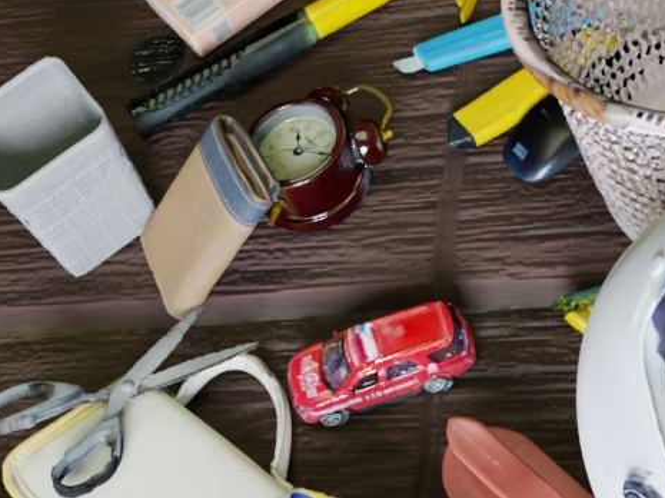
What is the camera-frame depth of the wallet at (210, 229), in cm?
88.0
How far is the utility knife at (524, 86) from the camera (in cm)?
91.4
